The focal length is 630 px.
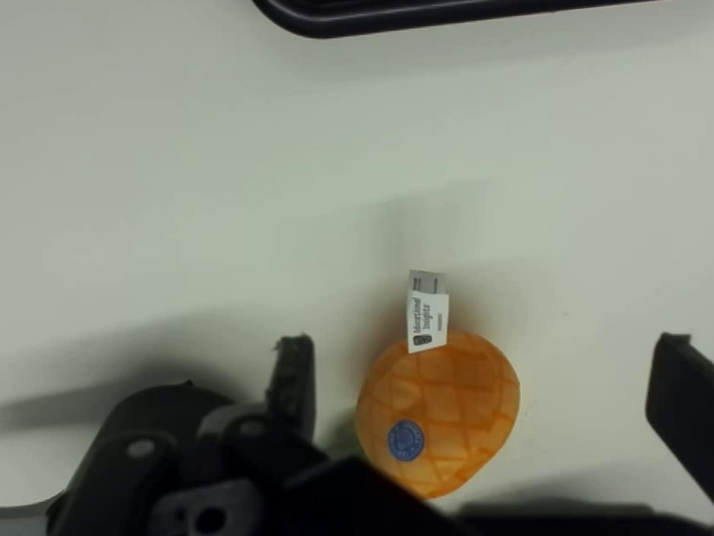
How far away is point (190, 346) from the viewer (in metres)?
0.38

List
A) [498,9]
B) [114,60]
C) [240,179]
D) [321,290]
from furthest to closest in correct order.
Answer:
1. [321,290]
2. [240,179]
3. [114,60]
4. [498,9]

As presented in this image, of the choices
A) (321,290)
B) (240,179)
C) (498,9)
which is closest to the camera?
(498,9)

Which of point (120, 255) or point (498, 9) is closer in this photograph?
point (498, 9)

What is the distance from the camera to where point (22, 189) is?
32.6 cm

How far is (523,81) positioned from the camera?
1.038 ft

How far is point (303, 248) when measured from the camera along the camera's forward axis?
0.35 meters

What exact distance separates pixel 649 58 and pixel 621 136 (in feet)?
0.13

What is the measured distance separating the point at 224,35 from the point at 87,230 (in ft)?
0.42

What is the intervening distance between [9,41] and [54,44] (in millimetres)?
20

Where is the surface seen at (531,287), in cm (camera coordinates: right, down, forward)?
(10.3, 1.1, 37.4)

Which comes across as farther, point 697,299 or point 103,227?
point 697,299

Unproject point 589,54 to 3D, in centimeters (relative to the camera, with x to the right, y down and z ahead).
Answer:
(11.3, -10.4, 31.2)

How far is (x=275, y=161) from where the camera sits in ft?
1.07

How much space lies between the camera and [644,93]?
0.32 metres

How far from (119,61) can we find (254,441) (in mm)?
246

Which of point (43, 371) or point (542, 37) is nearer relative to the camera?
point (542, 37)

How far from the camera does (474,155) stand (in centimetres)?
33.3

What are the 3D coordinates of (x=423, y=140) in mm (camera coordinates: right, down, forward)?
(34, -65, 327)

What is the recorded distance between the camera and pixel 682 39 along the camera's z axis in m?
0.31

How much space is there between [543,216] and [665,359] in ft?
0.68

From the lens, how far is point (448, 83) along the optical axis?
31.4 cm

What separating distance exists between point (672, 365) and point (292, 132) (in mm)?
222
